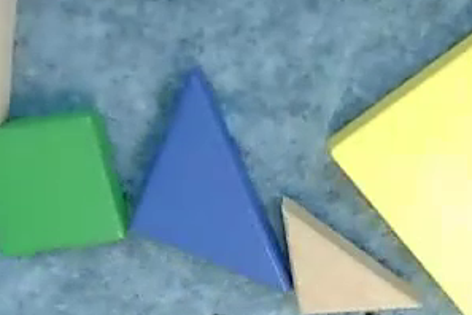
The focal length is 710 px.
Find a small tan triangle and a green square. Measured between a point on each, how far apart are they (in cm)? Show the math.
Small tan triangle: at (342, 274), depth ≈ 19.3 cm
Green square: at (45, 182), depth ≈ 18.6 cm
Offset across the image ≈ 8.2 cm
Depth offset = 19.3 − 18.6 = 0.7 cm
Total distance = √(offset across the image² + depth offset²) = √(8.2² + 0.7²) = 8.2 cm
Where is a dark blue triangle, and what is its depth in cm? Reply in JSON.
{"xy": [202, 190], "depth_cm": 18.5}
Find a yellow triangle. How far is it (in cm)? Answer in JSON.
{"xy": [463, 158], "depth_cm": 17.8}
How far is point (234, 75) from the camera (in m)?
0.181
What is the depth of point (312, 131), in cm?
18.5
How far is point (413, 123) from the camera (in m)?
0.174
